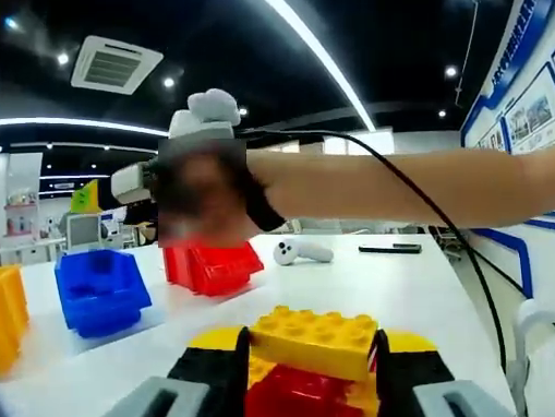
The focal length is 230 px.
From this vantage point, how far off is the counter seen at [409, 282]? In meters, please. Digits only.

0.30

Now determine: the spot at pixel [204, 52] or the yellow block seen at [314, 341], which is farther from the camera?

spot at pixel [204, 52]

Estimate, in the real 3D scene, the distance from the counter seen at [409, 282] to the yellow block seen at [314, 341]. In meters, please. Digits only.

0.28

